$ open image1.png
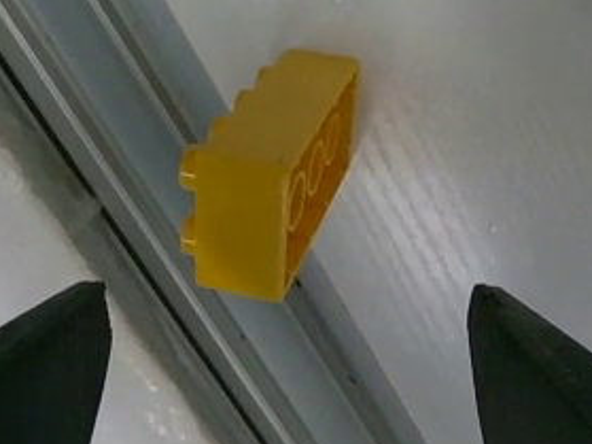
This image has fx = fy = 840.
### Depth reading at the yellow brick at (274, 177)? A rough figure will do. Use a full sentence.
The camera sees the yellow brick at (274, 177) at a depth of 16 cm.

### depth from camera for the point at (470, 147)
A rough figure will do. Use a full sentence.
The distance from the camera to the point at (470, 147) is 21 cm.

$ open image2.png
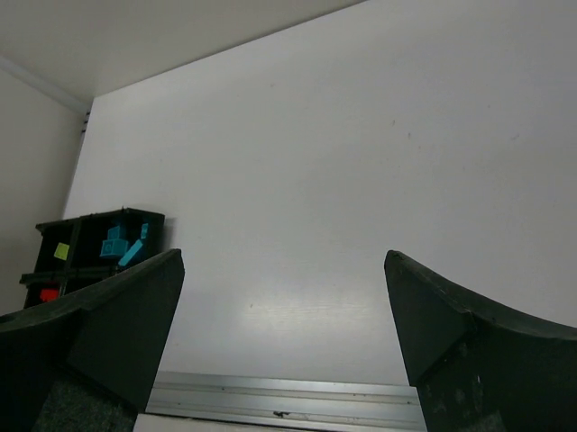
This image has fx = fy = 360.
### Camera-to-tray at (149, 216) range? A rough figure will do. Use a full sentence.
The camera is separated from the tray at (149, 216) by 68 cm.

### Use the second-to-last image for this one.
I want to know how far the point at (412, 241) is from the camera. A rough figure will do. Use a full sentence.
The distance between the camera and the point at (412, 241) comes out to 23 cm.

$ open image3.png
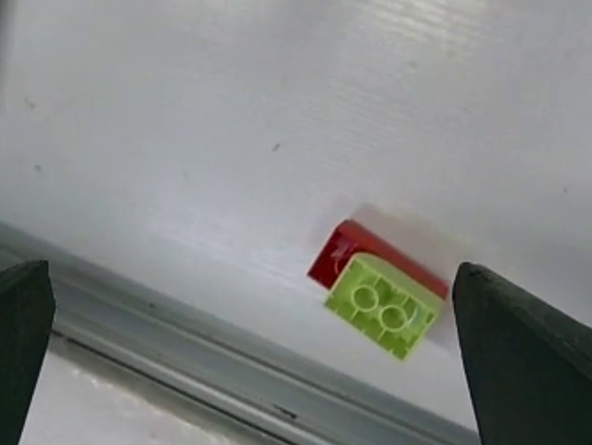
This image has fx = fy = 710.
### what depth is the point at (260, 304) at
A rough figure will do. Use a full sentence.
Along the camera's viewing axis, the point at (260, 304) is 40 cm out.

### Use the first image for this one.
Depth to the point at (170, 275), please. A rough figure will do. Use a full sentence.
In camera coordinates, the point at (170, 275) has a depth of 27 cm.

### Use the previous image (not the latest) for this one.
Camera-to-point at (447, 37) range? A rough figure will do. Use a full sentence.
From the lens, the point at (447, 37) is about 60 cm away.

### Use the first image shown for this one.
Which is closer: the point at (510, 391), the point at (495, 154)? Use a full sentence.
When the point at (510, 391) and the point at (495, 154) are compared by distance to the camera, the closer is the point at (510, 391).

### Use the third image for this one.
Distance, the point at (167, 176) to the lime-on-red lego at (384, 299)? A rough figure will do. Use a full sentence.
A string stretched from the point at (167, 176) to the lime-on-red lego at (384, 299) would measure 15 cm.

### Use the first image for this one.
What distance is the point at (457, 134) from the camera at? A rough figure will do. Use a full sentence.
Seen from the camera, the point at (457, 134) lies at a depth of 21 cm.

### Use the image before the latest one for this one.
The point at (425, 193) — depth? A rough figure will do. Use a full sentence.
Along the camera's viewing axis, the point at (425, 193) is 53 cm out.

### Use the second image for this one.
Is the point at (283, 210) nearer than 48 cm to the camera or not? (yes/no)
No.

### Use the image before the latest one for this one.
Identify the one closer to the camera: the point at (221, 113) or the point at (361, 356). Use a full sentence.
Out of the point at (221, 113) and the point at (361, 356), closest to the camera is the point at (361, 356).

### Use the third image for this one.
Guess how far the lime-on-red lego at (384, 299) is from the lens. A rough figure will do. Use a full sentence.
Relative to the camera, the lime-on-red lego at (384, 299) sits at a depth of 34 cm.

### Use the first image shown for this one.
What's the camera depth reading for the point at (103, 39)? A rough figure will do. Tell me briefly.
The point at (103, 39) sits 24 cm from the camera.

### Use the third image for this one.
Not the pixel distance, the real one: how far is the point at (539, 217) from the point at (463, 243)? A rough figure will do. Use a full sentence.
Between the point at (539, 217) and the point at (463, 243), the distance is 4 cm.

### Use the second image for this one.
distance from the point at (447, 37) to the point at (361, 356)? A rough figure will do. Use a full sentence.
Taking depth into account, the point at (447, 37) and the point at (361, 356) are 54 cm apart.

